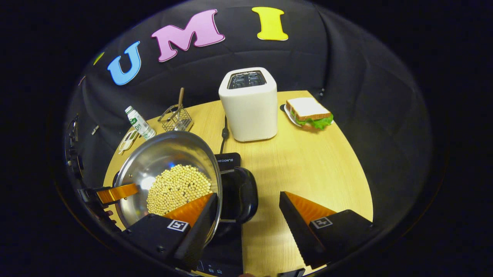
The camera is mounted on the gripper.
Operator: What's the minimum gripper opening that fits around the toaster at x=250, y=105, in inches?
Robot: About 5 inches, judging by the image.
